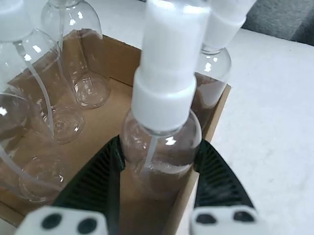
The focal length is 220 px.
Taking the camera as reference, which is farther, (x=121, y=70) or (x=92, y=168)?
(x=121, y=70)

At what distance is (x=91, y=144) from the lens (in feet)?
0.701

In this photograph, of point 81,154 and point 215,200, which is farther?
point 81,154

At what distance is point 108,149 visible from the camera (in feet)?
0.409

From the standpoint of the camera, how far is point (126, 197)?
0.198m

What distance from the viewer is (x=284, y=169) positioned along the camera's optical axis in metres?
0.209

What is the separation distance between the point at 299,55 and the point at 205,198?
1.056 ft

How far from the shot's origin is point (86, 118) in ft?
0.751

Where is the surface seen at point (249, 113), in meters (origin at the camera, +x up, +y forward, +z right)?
(0.005, 0.245, 0.098)

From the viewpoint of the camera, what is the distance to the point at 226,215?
0.075 metres

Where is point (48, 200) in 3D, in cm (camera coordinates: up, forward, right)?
(-6.7, 18.0, -9.1)

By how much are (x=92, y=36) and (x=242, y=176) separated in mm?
180

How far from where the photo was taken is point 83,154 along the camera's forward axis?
20.9cm

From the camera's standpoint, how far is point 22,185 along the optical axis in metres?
0.181

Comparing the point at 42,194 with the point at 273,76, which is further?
the point at 273,76

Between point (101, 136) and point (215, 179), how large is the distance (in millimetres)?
146

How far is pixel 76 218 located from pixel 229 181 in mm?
62
